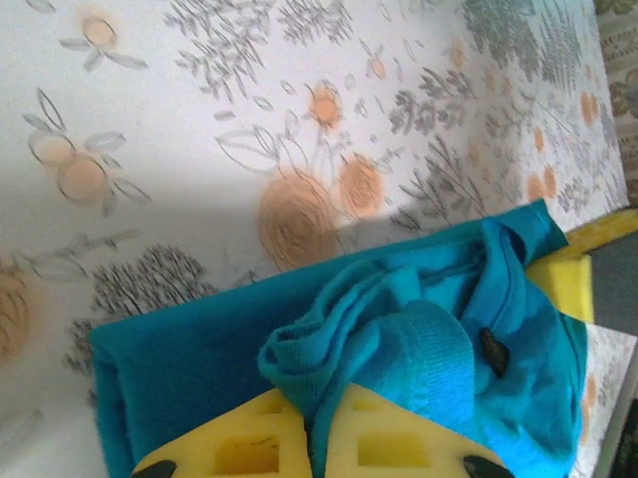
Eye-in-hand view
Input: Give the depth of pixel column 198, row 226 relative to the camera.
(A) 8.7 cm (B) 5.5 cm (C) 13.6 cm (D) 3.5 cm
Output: C
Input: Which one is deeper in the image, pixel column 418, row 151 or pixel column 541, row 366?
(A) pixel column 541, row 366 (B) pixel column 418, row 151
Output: B
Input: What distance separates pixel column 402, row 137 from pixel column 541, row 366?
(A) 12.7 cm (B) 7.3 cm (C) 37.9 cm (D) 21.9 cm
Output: A
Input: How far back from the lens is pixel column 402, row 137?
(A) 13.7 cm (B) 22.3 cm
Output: B
